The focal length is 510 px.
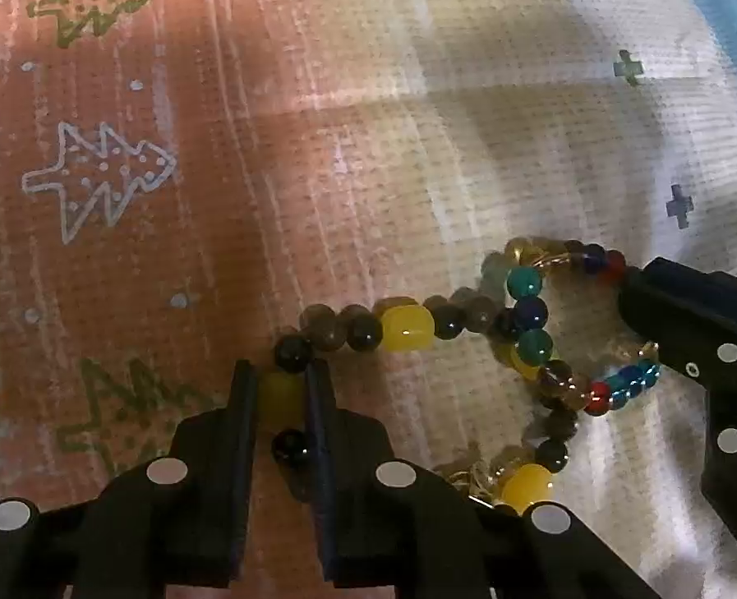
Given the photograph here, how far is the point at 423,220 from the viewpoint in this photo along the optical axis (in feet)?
0.44

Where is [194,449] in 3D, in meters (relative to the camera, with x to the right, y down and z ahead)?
(-0.030, 0.028, 0.084)

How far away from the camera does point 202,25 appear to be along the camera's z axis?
0.13 metres

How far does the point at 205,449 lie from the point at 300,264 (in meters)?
0.06

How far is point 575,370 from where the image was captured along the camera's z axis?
13.7 cm

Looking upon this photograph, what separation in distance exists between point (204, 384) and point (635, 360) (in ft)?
0.41

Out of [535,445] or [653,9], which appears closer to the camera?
[535,445]

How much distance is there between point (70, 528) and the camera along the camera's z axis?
0.06 m

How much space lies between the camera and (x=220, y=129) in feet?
0.42

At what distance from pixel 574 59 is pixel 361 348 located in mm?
129

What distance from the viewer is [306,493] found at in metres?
0.11

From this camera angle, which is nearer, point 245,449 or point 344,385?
point 245,449

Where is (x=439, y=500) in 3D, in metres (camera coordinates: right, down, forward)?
(0.012, 0.032, 0.075)

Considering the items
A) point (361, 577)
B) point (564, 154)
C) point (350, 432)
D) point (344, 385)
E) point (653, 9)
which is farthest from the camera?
point (653, 9)

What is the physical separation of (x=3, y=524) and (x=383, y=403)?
9.0 cm

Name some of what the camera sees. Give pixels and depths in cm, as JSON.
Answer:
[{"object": "striped patterned cloth", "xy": [352, 2], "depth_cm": 14.4}]

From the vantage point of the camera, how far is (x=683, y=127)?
164 mm

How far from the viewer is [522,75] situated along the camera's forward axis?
152 mm
